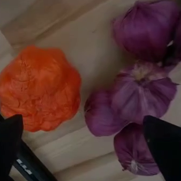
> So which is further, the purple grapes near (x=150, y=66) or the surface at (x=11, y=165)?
purple grapes near (x=150, y=66)
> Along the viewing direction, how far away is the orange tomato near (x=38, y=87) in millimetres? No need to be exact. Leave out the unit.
127
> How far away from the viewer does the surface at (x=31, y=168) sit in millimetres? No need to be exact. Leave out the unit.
206
